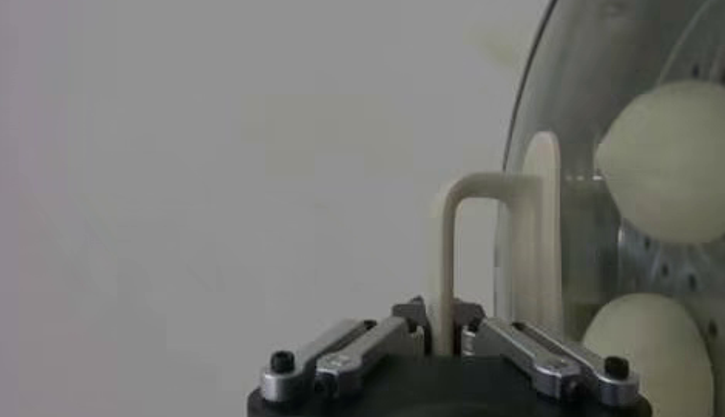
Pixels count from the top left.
Question: Which of the handle at (x=483, y=244) and point (x=121, y=39) is at the greater distance from the camera?
Answer: point (x=121, y=39)

Question: Could you work out the distance between the handle at (x=483, y=244) and point (x=209, y=314) in centimeters? Number only.
Answer: 27.9

Question: i need the depth for point (x=468, y=133)
Use centimeters. Number only.
Answer: 57.2

Question: Estimate how far from the lens point (x=209, y=314) is. Use centimeters. Number only.
Answer: 51.1

Question: Which is closer to the camera if you compare point (x=185, y=354) and point (x=79, y=61)?
Answer: point (x=185, y=354)

Question: For the log: distance between point (x=185, y=354) and point (x=468, y=133) in centimeters? Number only.
Answer: 36.9

Question: Distance of point (x=293, y=10) from the lens in centimeters? Number only.
Answer: 66.2

